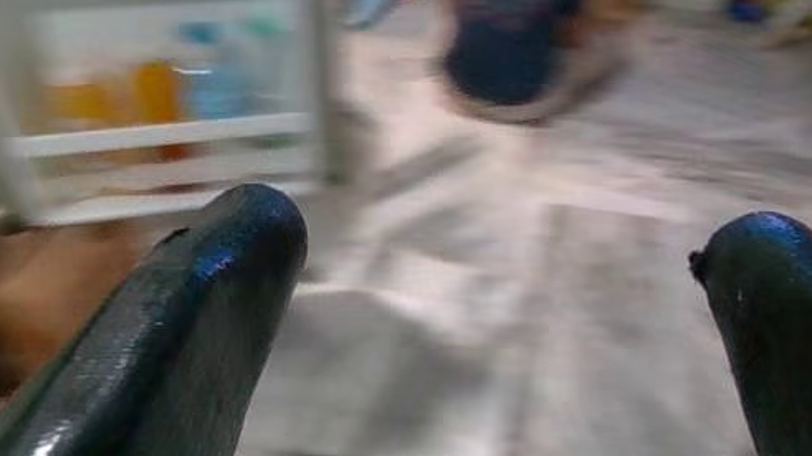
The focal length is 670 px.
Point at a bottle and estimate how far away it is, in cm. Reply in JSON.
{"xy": [209, 68], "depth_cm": 89.7}
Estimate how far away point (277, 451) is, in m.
0.958
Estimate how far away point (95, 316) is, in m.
0.068
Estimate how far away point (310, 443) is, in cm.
97.0
